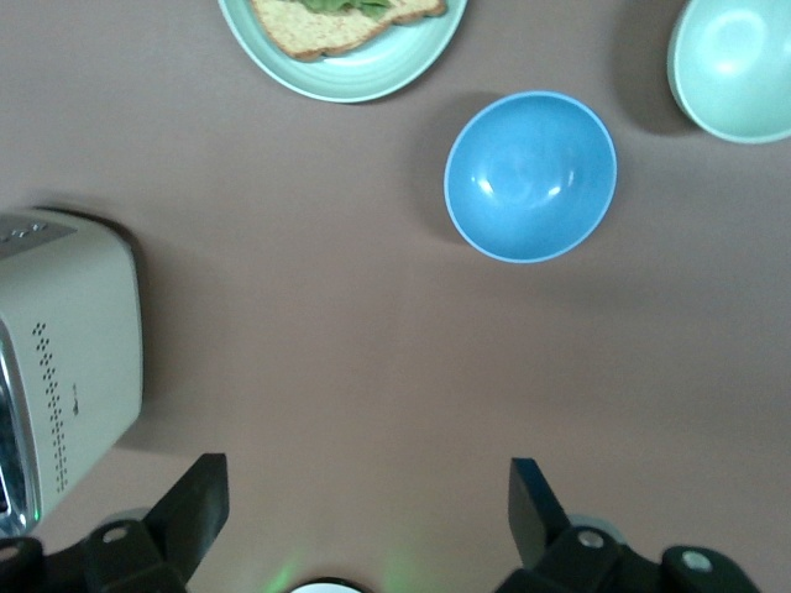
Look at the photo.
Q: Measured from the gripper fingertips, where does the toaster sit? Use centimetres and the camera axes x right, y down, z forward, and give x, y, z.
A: [-25.7, -6.1, 22.1]
